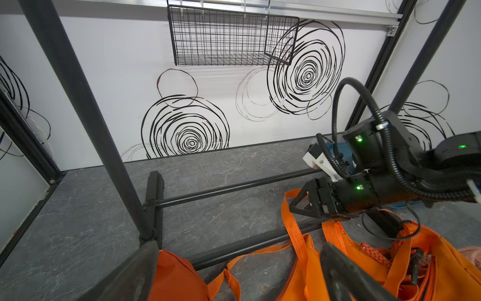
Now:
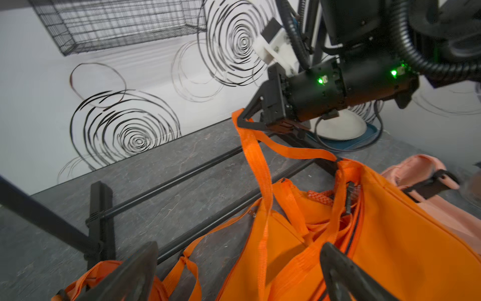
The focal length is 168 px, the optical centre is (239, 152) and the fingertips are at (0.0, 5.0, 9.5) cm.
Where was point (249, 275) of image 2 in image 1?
out of view
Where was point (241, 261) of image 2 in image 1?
[285, 295]
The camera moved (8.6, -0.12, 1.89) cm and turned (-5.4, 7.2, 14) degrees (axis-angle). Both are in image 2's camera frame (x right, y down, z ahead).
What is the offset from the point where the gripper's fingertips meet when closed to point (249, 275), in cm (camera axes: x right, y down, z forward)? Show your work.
In image 1: out of view, so can't triangulate
Depth ~ 27.0 cm
Right of the camera ~ 1.7 cm
Down from the camera ~ 18.4 cm
Offset = (right, down, depth) - fingertips = (1.7, 18.4, 27.0) - (0.0, 5.0, 9.5) = (1.7, 13.4, 17.5) cm
Between the fingers? no
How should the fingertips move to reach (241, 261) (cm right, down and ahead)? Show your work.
In image 1: (285, 295)
Lens distortion: small
Corrected for the turn = (285, 295) rotated by (5.4, -7.2, -14) degrees = (289, 254)
Shift in x = 289 - 241 = 48 px
Pixels from centre = 289 - 239 = 50 px
Depth = (focal length * move right - pixels from centre * move ahead) / shift = (168 * 8.6 - 50 * 1.89) / 48 = (1444.8 - 94.5) / 48 = 1350.3 / 48 = 28.1 cm
Right of the camera ~ 0.4 cm
Down from the camera ~ 17.0 cm
Offset = (right, down, depth) - fingertips = (0.4, 17.0, 28.1) - (0.0, 5.0, 9.5) = (0.4, 12.0, 18.6) cm
Between the fingers? no
